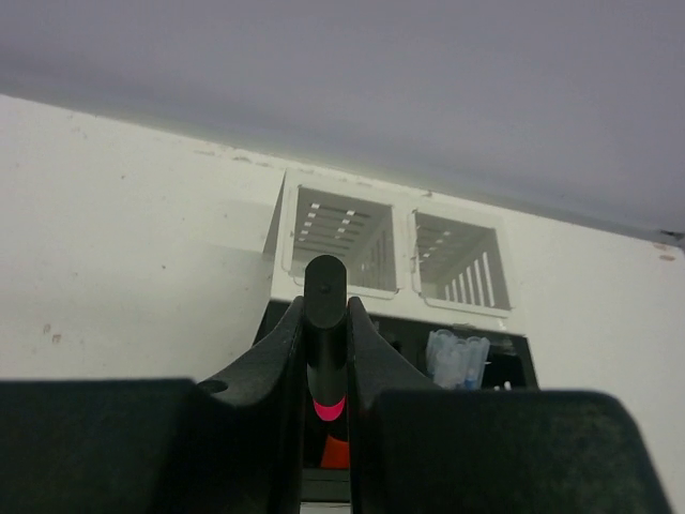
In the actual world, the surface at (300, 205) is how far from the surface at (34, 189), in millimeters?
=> approx. 256 mm
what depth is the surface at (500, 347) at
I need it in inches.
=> approx. 11.3 in
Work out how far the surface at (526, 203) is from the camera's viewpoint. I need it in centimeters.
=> approx. 60.4 cm
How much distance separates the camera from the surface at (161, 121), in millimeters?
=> approx. 469 mm
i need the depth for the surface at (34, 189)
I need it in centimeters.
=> approx. 37.6 cm
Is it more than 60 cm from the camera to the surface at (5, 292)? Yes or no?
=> no
